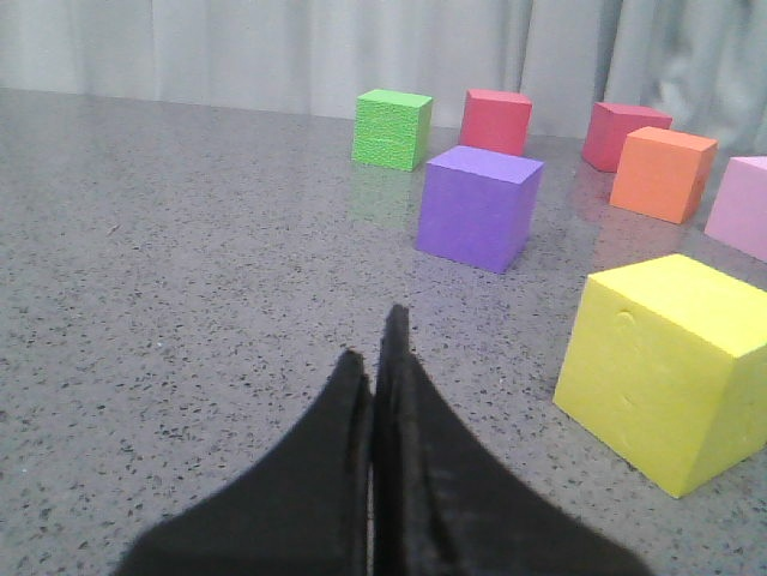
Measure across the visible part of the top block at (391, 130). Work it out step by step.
True span ~ 7.1 cm
Edge pixels: (387, 165), (396, 91)
Apparent span = sqrt((396 - 387)**2 + (165 - 91)**2) = 75 px
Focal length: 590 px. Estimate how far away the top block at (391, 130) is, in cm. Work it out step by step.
Distance = focal length * true span / apparent span = 590 * 7.1 / 75 = 55.9 cm
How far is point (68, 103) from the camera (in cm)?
66.3
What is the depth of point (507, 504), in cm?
6.8
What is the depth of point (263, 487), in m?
0.070
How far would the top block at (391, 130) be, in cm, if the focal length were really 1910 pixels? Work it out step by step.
Distance = focal length * true span / apparent span = 1910 * 7.1 / 75 = 180.8 cm
